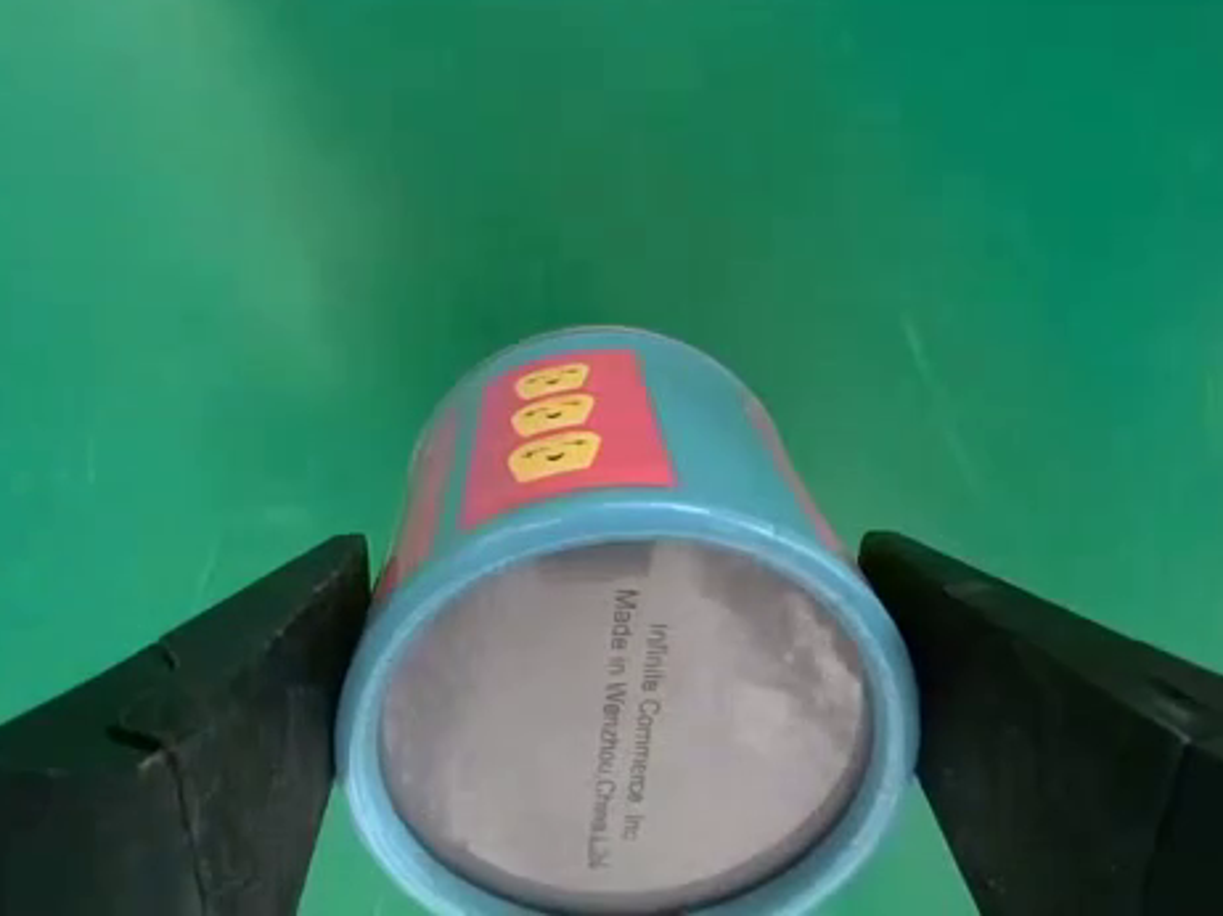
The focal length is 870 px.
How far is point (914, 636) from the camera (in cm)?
9.4
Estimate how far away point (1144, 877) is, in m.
0.064
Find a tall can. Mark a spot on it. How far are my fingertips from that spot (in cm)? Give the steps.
Where the fingertips would meet: at (640, 585), depth ≈ 10.9 cm
Tall can: at (628, 721), depth ≈ 9.0 cm
Ahead = object depth - fingertip depth = 9.0 - 10.9 = -1.9 cm
Right of the fingertips ≈ -0.3 cm
Down from the fingertips ≈ 1.1 cm
Straight-line distance = √(ahead² + right² + down²) = √((-1.9)² + (-0.3)² + 1.1²) = 2.2 cm
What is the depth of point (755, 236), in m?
0.186
